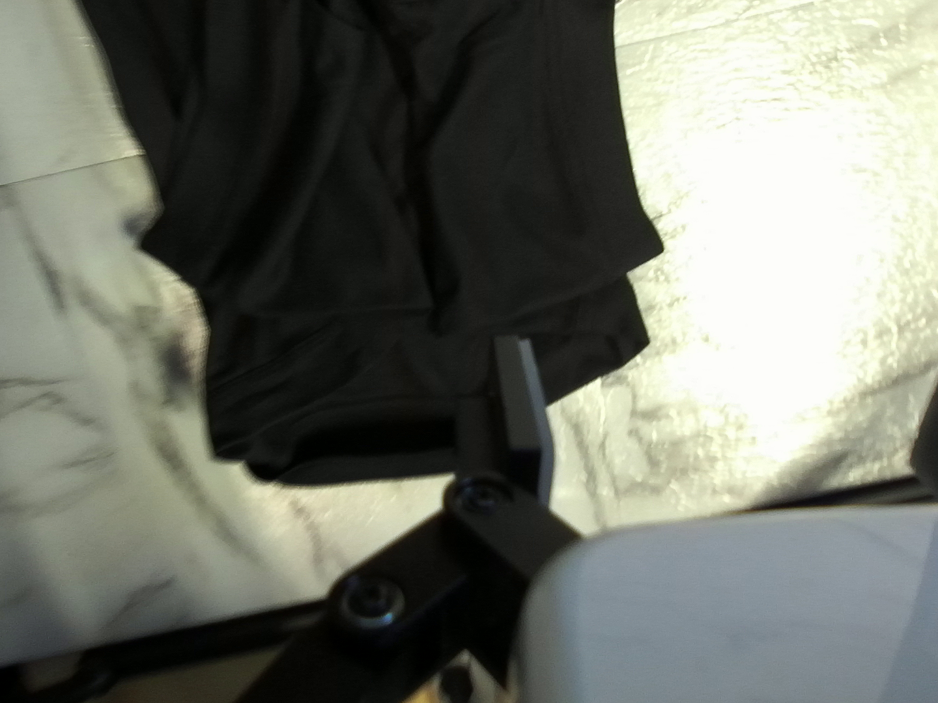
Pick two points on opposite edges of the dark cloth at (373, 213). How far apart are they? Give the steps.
True size ≈ 26.5 cm
Opposite edges: (157, 257), (629, 162)
Size in pixels = √((629 - 157)² + (257 - 162)²) = 481 px
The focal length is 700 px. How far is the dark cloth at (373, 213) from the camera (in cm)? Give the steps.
Depth = focal length · true size / size in pixels = 700 · 26.5 / 481 = 38.6 cm
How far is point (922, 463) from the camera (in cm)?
14.5
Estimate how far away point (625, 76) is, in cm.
38.3
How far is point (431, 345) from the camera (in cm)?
41.2
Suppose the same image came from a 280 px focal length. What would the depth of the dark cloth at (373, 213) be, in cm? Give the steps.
Depth = focal length · true size / size in pixels = 280 · 26.5 / 481 = 15.4 cm
